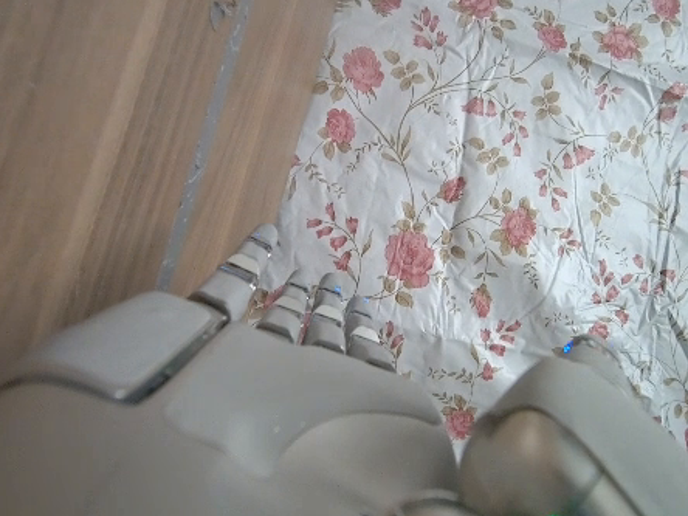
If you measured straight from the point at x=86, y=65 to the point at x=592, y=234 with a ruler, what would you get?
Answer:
Looks like 637 millimetres.
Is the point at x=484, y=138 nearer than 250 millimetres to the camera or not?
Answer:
No.
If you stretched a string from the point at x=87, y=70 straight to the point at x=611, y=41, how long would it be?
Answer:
Approximately 715 millimetres.
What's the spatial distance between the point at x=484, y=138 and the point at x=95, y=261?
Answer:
Roughly 532 millimetres.
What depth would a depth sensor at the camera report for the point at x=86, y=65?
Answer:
I'd estimate 135 millimetres.
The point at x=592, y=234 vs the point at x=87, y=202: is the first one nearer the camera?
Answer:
No.
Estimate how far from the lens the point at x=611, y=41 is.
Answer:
It's 543 millimetres away.
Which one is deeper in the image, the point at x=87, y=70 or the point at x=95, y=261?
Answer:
Probably the point at x=95, y=261.
